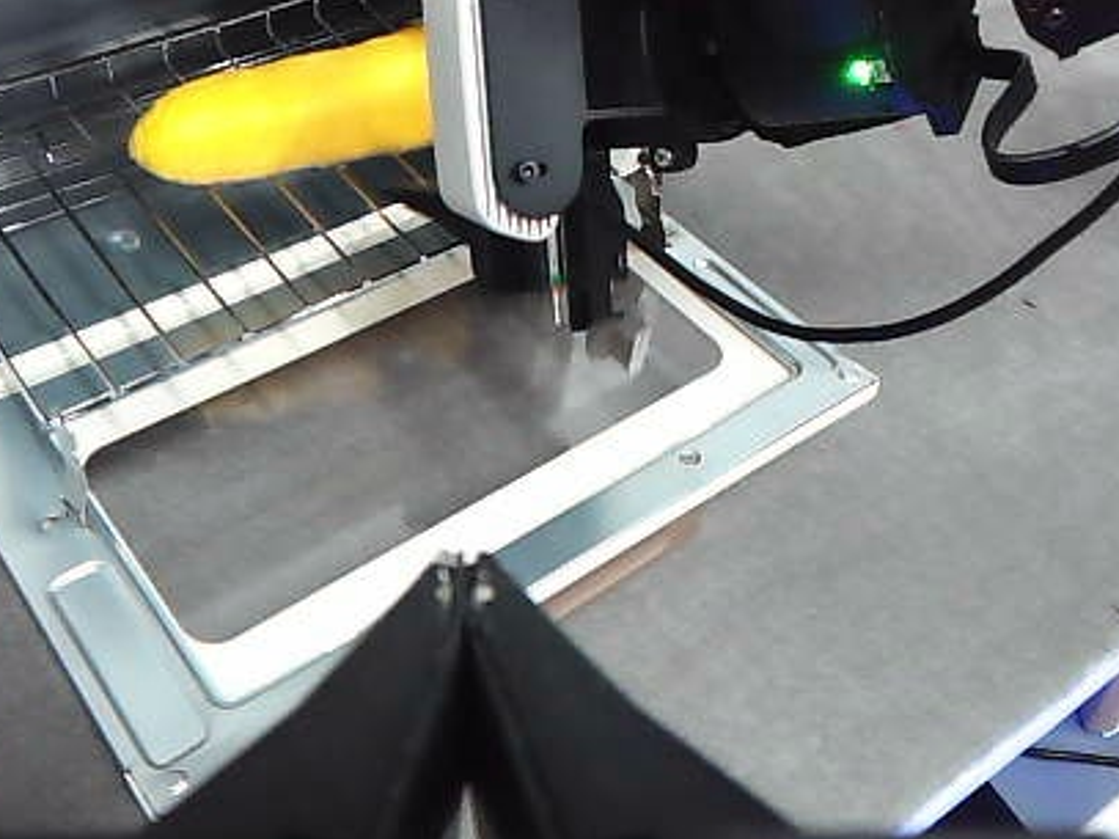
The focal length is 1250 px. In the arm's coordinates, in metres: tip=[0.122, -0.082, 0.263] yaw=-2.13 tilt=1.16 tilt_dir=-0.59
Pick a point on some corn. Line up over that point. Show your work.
Corn: at (342, 105)
Spot straight below the gripper: below the picture
Error right in the picture ≈ -0.028 m
Error up in the picture ≈ 0.217 m
Picture right, in the arm's axes = (cos(yaw), sin(yaw)) = (cos(-2.13), sin(-2.13)) = (-0.531, -0.848)
Picture up, in the arm's axes = (-sin(yaw), cos(yaw)) = (0.848, -0.531)
Move = error right × picture right + error up × picture up = -0.028 × (-0.531, -0.848) + 0.217 × (0.848, -0.531) = (0.199, -0.091) m
Goal = tip + move = (0.122, -0.082) + (0.199, -0.091) = (0.321, -0.173) m
Distance to move = √(0.199² + (-0.091)²) = 0.219 m
Already lined up (within 0.02 m)? 0.219 ≥ 0.02, so no
